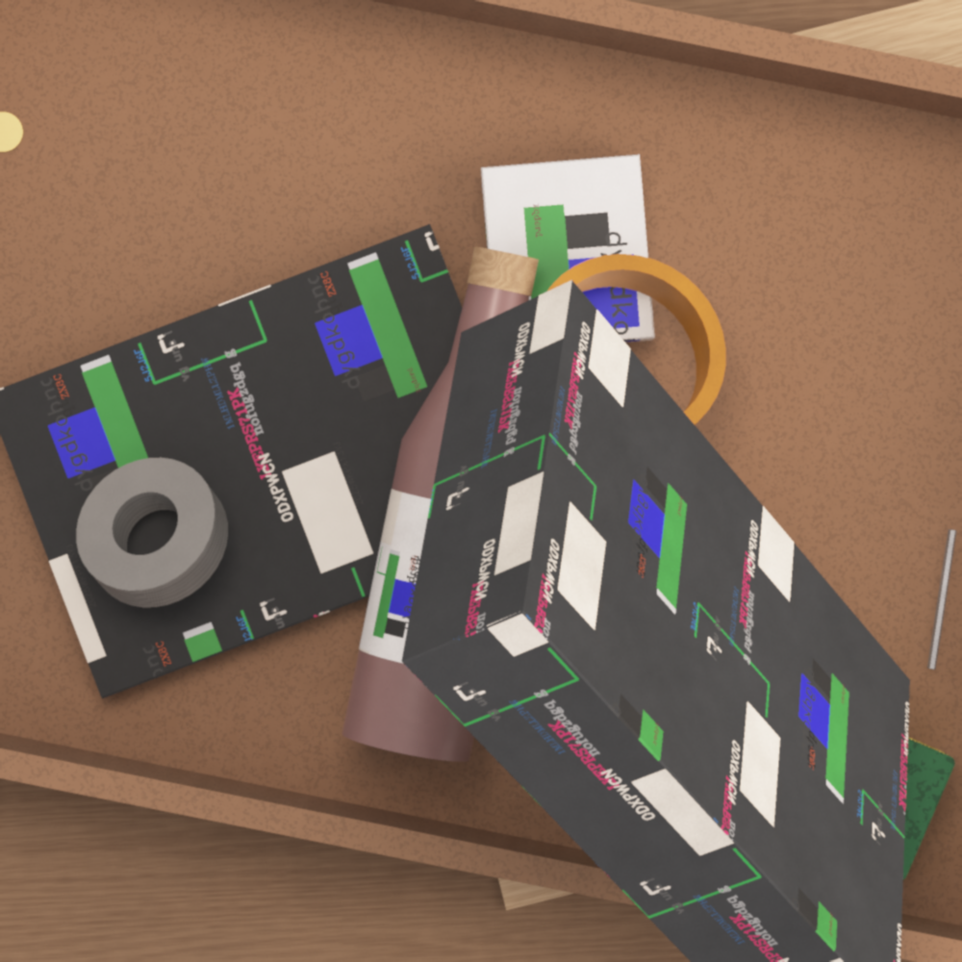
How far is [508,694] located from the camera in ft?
4.391

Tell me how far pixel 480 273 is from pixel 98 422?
0.644ft

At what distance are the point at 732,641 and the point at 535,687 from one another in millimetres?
141

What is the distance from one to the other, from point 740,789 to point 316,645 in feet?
1.025

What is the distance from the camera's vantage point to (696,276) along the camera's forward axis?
1653 mm

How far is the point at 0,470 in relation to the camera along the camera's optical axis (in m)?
1.653

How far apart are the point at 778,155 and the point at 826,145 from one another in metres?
0.023

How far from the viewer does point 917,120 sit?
1653mm

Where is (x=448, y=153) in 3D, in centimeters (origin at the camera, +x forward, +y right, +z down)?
(165.3, -1.5, -15.5)

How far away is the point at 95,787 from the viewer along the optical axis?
5.184 feet

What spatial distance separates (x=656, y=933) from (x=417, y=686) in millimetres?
184

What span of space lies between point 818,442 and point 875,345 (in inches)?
2.09

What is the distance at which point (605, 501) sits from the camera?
4.585ft

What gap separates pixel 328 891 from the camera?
165.8cm

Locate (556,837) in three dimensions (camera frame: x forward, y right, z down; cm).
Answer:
(165.2, 3.6, 16.8)

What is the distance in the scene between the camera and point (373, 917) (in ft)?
5.438

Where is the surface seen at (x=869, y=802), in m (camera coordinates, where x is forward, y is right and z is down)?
(1.500, 0.166, 0.138)

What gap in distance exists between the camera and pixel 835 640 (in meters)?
1.533
